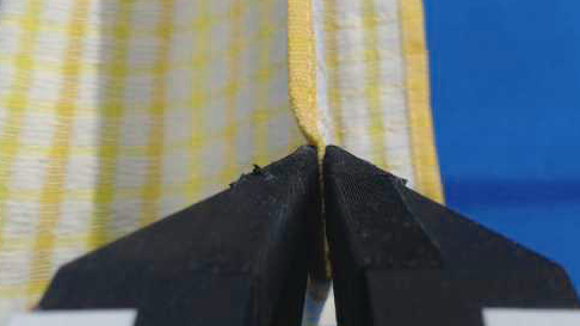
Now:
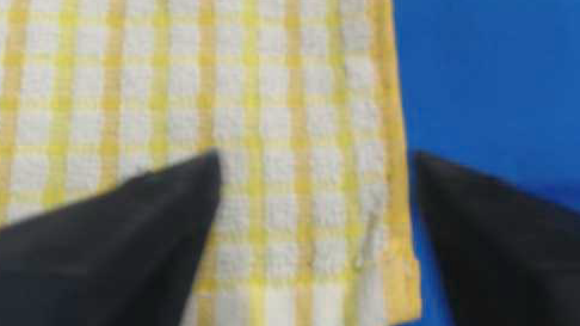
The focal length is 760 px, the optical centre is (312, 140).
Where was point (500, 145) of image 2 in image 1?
[526, 145]
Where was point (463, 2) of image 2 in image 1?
[487, 13]
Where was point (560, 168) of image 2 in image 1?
out of view
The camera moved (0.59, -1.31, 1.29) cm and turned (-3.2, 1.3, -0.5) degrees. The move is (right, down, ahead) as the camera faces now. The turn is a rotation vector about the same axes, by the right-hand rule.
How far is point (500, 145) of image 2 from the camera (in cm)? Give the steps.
Same point in image 1: (526, 145)
Lens distortion: small
Corrected for the turn = (526, 145) rotated by (3.2, -1.3, 0.5) degrees = (508, 104)
Disparity in y = 104 − 145 = -41 px
Pixels from centre = 104 − 140 = -36 px
Depth = (focal length × move down − pixels from centre × move ahead) / disparity = (760 × (-1.31) − (-36) × 1.29) / (-41) = (-995.6 − (-46.44)) / (-41) = -949.16 / (-41) = 23.2 cm
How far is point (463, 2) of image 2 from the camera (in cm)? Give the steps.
Same point in image 1: (487, 13)
Lens distortion: small
Corrected for the turn = (487, 13) rotated by (3.2, -1.3, 0.5) degrees = (472, -29)
Disparity in y = -29 − 2 = -31 px
Pixels from centre = -29 − 140 = -169 px
Depth = (focal length × move down − pixels from centre × move ahead) / disparity = (760 × (-1.31) − (-169) × 1.29) / (-31) = (-995.6 − (-218.01)) / (-31) = -777.59 / (-31) = 25.1 cm
